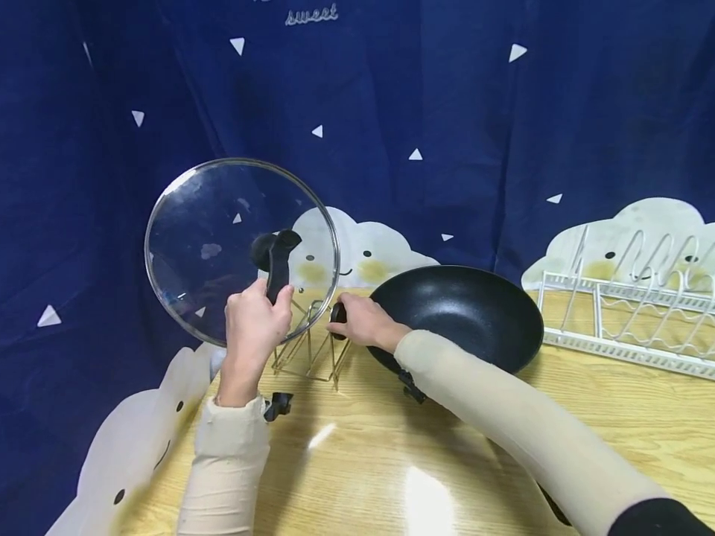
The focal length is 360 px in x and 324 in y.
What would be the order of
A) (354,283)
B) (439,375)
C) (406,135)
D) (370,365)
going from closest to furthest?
(439,375) < (406,135) < (370,365) < (354,283)

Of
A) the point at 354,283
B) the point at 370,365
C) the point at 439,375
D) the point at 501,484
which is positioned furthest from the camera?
the point at 354,283

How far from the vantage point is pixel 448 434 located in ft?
1.713

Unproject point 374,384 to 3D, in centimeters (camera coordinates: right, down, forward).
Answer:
(3.0, 22.7, 62.4)

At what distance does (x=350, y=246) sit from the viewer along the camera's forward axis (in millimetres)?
781

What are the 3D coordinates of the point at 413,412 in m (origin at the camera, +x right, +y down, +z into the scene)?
(0.090, 0.255, 0.563)

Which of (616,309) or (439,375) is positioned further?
(616,309)

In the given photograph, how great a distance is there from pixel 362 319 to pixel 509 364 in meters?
0.247

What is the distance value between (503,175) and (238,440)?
1.884 feet

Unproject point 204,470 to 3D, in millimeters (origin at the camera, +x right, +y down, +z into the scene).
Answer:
(-150, 222, 359)

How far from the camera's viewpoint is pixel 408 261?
776 mm

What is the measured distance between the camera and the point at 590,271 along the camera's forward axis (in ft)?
2.296

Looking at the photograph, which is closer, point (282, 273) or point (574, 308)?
point (282, 273)

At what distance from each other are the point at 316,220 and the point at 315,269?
4.88 inches

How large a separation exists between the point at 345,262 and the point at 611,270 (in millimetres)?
540

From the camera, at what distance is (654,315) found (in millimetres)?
651

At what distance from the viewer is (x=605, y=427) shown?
496 millimetres

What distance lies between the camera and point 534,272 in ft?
2.400

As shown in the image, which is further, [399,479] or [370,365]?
[370,365]

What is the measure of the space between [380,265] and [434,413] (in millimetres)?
369

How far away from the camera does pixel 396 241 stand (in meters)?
0.747

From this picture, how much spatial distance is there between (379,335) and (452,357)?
0.102 metres

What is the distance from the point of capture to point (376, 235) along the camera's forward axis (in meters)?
0.753
